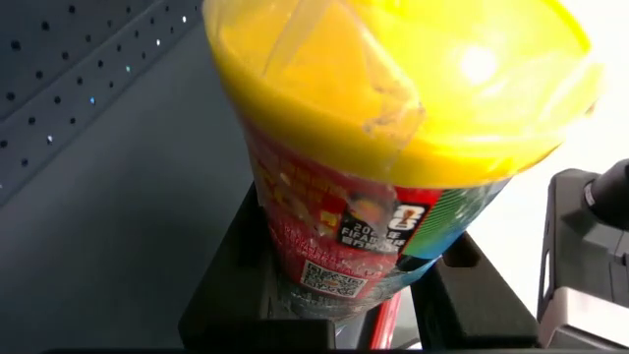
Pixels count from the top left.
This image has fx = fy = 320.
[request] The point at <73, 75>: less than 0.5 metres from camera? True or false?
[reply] true
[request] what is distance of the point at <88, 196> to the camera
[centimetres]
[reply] Maybe 26.1 centimetres.
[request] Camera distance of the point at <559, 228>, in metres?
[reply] The point at <559, 228> sits about 0.480 metres away.
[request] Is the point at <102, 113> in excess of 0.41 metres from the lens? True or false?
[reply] false
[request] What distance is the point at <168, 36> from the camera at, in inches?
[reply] Maybe 14.2 inches.
